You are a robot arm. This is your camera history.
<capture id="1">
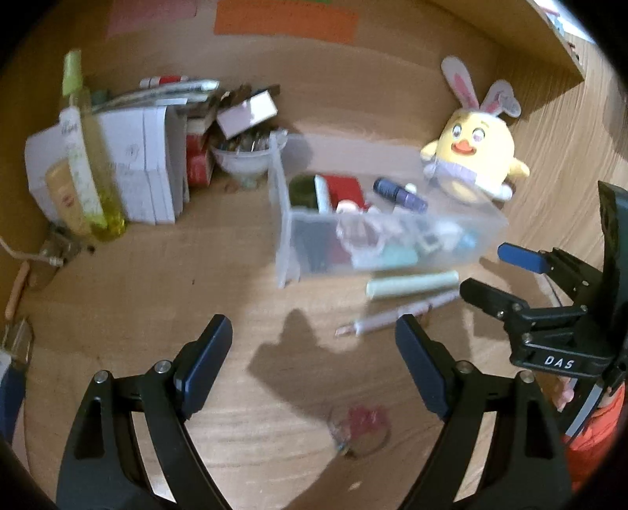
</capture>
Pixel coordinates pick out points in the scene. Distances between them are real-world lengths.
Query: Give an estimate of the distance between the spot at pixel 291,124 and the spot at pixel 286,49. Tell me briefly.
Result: Around 0.128 meters.
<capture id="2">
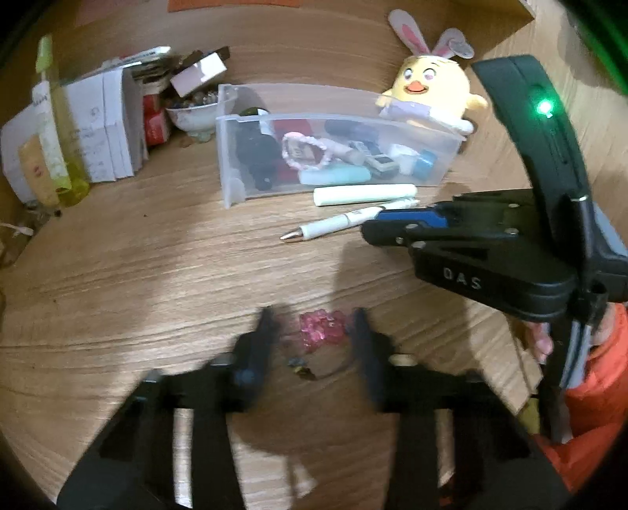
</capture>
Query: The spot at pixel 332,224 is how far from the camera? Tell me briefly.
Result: Depth: 0.176 meters.
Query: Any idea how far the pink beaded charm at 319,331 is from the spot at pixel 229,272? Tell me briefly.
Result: The distance is about 0.068 meters.
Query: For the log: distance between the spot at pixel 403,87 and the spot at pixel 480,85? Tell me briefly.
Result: I get 0.166 meters.
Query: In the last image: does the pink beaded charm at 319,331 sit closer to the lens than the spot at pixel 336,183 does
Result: Yep.
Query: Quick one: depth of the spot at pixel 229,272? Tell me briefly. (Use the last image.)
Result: Looks like 0.148 meters.
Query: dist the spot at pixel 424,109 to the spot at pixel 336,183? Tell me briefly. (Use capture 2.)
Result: roughly 0.229 meters
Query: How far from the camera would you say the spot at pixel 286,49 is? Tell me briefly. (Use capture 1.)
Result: 0.254 meters, roughly.
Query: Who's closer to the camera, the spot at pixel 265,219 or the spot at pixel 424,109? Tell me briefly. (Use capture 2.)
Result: the spot at pixel 265,219
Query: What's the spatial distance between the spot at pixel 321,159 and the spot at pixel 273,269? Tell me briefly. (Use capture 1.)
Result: ~0.159 meters
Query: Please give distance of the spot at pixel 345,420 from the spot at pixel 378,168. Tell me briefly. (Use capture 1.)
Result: Close to 0.300 meters.
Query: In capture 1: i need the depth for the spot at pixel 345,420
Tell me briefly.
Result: Depth: 0.131 meters.
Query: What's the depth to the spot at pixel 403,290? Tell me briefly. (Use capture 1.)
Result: 0.207 meters, roughly.
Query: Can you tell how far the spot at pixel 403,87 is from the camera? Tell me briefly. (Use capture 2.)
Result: It's about 0.326 meters away.
